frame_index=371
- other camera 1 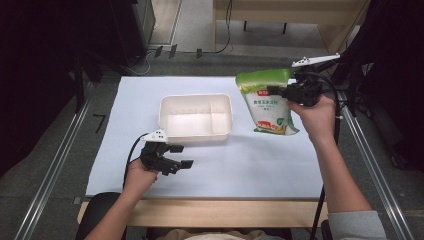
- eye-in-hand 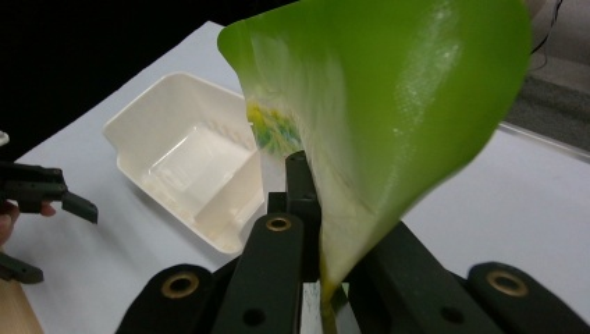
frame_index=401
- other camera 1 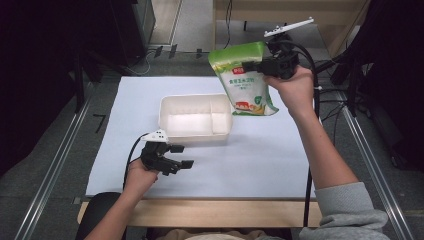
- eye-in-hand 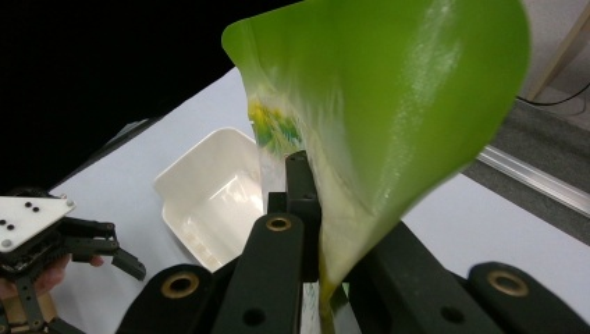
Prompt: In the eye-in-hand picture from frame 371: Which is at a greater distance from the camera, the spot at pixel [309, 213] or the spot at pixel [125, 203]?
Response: The spot at pixel [125, 203] is the farther one.

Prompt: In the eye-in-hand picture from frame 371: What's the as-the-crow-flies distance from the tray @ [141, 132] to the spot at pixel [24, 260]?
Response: That's roughly 21.7 cm.

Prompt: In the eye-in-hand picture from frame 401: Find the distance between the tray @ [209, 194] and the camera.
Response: 44.1 cm, roughly.

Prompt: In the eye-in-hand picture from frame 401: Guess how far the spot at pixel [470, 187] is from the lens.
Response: The depth is 40.0 cm.

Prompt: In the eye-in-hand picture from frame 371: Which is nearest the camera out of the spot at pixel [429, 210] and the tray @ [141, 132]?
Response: The spot at pixel [429, 210] sits closer.

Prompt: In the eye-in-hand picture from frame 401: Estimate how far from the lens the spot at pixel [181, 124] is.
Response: Maybe 55.5 cm.

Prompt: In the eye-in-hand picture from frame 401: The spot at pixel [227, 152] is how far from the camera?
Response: I'd say 42.7 cm.

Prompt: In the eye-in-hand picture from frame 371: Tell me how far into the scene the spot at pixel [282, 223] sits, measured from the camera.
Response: That's 7.6 cm.

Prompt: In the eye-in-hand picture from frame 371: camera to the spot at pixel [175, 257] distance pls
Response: About 34.6 cm from the camera.

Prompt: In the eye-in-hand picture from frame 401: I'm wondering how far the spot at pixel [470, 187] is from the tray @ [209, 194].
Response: Just about 36.1 cm.

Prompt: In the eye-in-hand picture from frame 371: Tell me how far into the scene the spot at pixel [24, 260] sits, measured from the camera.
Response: Approximately 38.1 cm.

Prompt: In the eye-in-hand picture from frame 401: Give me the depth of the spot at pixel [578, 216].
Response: The camera is 101.0 cm from the spot at pixel [578, 216].

